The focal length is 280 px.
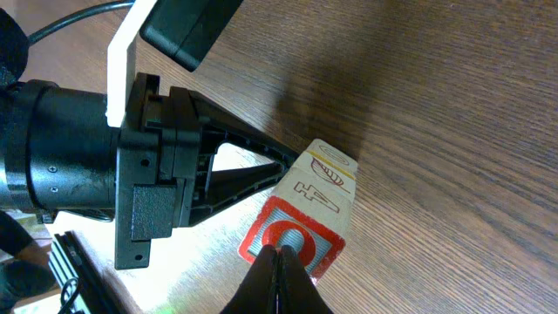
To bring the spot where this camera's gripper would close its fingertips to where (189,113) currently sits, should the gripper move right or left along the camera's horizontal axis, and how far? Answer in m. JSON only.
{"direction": "left", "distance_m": 0.038}

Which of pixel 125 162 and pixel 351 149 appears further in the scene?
pixel 351 149

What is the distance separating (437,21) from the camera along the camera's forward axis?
0.14 metres

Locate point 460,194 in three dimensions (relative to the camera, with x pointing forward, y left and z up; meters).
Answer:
(0.143, -0.094, -0.020)

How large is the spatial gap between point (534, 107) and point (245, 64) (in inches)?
6.91

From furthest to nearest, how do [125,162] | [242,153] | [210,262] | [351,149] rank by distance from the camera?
1. [210,262]
2. [242,153]
3. [351,149]
4. [125,162]

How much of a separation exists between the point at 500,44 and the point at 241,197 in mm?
153

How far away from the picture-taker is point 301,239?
10.2cm

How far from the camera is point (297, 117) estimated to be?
195 millimetres

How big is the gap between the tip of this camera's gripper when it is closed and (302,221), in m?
0.02

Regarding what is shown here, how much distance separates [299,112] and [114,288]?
338mm

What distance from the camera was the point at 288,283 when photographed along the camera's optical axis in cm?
6.6

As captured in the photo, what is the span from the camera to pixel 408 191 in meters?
0.16

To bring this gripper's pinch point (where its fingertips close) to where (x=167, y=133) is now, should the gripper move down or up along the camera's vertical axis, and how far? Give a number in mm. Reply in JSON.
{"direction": "up", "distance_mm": 43}

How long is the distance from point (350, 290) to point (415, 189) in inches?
3.02

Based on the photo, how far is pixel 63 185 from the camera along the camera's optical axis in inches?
4.51

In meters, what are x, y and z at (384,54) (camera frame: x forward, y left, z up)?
(0.161, -0.062, 0.058)

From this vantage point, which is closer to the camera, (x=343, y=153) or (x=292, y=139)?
(x=343, y=153)

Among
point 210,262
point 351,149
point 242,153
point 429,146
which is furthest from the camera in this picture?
point 210,262

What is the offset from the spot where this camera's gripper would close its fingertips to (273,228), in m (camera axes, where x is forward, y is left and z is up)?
(0.009, 0.001, 0.008)

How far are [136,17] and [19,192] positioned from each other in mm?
83

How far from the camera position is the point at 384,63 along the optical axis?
0.530ft

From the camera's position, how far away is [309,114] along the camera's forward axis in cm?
19.0

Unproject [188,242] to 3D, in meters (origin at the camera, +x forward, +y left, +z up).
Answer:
(0.268, 0.083, -0.083)

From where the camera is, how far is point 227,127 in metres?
0.14

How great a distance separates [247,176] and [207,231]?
0.10m

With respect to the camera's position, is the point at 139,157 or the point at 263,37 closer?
the point at 139,157
